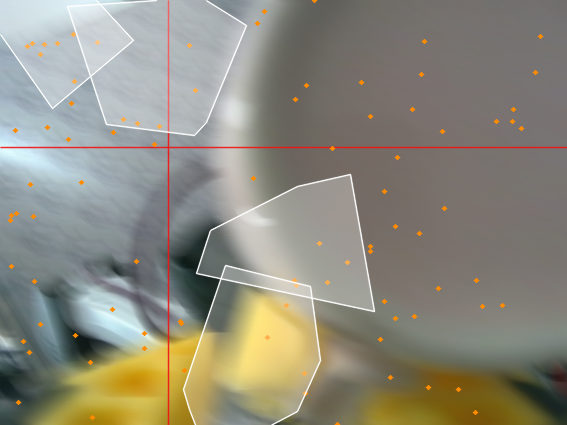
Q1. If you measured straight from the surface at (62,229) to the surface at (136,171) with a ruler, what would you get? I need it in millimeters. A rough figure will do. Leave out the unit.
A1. 184

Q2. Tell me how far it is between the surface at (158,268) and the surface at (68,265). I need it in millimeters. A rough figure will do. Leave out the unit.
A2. 174

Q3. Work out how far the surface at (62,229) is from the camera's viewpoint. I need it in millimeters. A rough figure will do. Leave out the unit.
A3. 681

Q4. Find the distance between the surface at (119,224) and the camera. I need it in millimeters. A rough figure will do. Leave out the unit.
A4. 702

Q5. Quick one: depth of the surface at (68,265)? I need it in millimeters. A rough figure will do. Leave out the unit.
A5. 679

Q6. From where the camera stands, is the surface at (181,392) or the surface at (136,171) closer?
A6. surface at (181,392)

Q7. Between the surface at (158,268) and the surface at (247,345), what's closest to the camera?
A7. surface at (247,345)

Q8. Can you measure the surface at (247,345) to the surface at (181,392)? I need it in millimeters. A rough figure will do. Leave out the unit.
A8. 52

